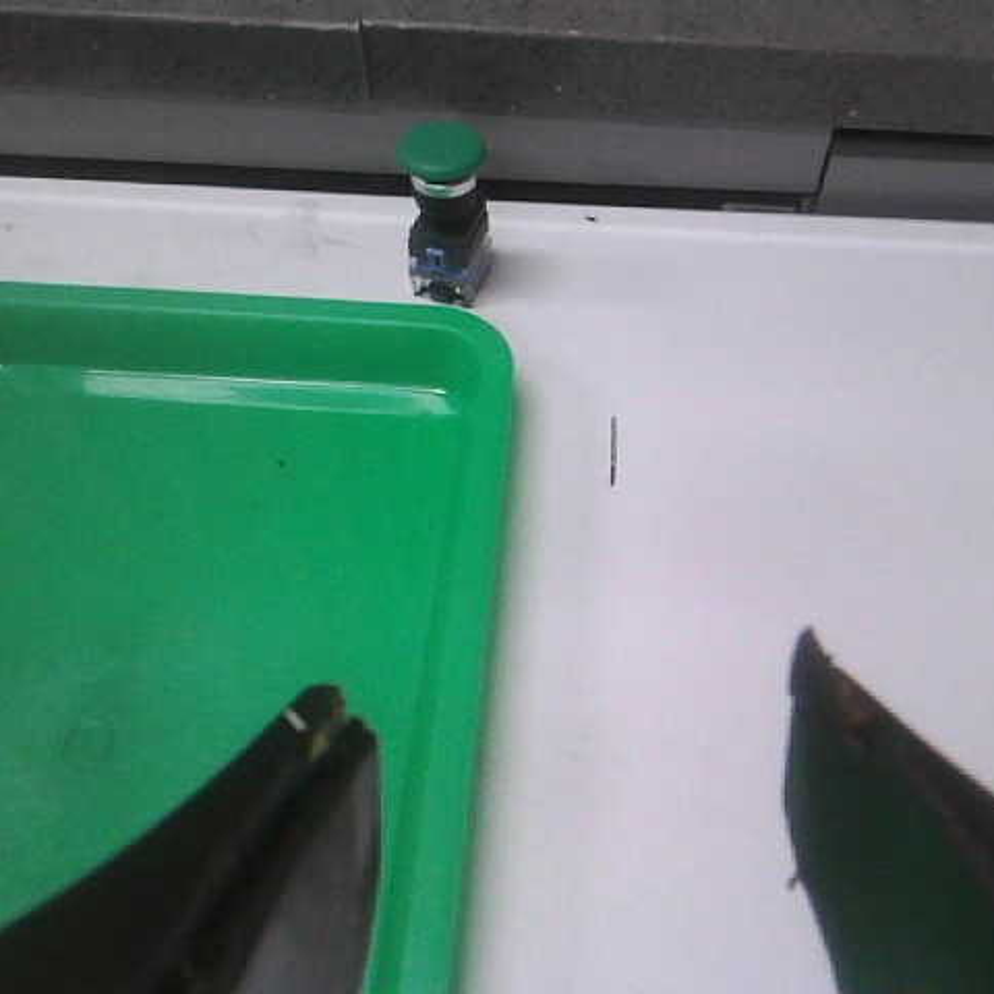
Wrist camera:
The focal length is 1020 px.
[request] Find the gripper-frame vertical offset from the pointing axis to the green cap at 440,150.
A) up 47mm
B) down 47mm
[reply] A
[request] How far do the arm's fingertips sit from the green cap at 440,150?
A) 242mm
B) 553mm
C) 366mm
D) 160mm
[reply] C
